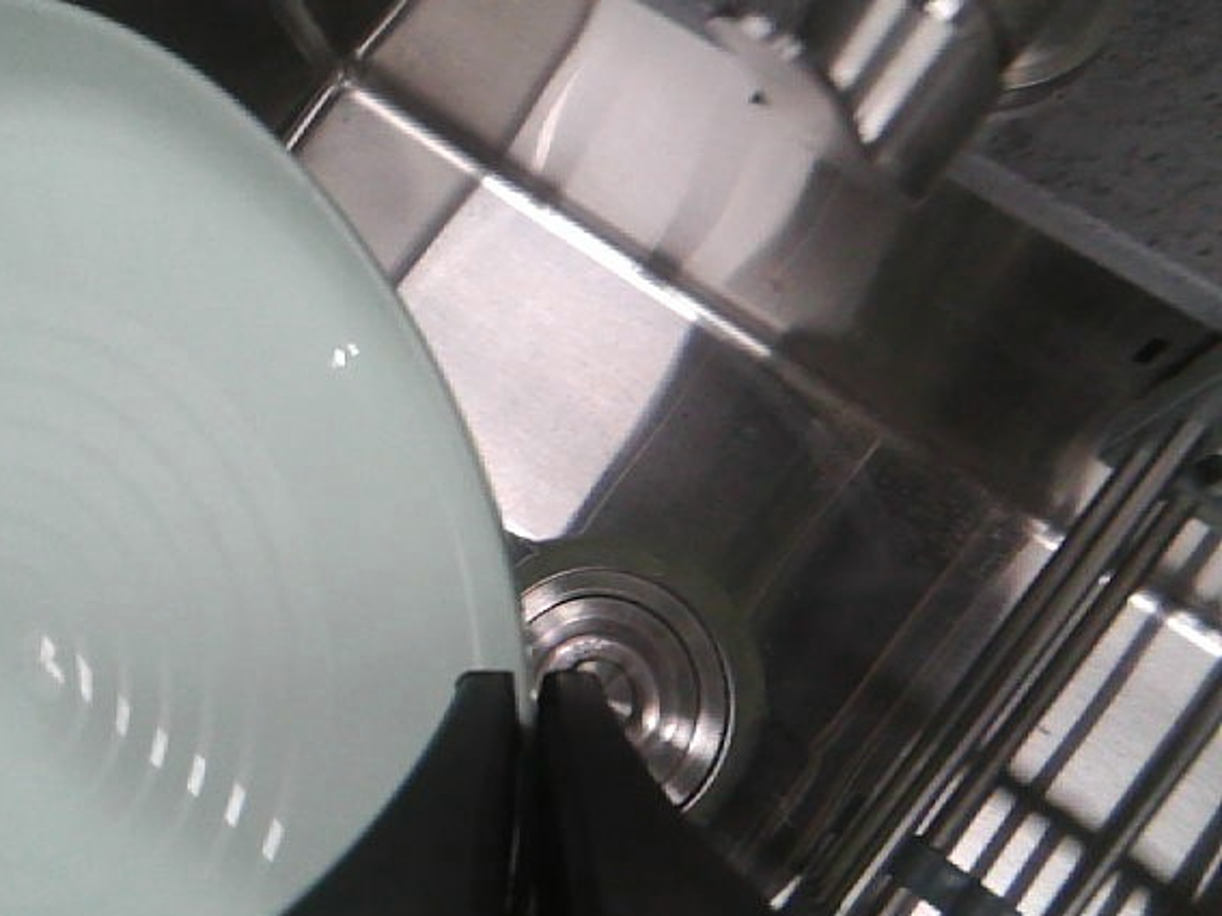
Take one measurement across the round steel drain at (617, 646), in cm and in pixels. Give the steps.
Physical size ≈ 10.4 cm
Edges: (542, 580), (726, 743)
Size in the image = sqrt((726 - 542)^2 + (743 - 580)^2) = 246 px
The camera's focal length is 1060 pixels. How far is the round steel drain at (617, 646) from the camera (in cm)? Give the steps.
Depth = focal length * physical size / size in the image = 1060 * 10.4 / 246 = 44.8 cm
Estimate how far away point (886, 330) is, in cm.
41.6
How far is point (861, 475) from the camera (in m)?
0.455
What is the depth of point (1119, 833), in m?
0.299
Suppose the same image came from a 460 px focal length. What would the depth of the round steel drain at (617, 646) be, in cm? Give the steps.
Depth = focal length * physical size / size in the image = 460 * 10.4 / 246 = 19.4 cm
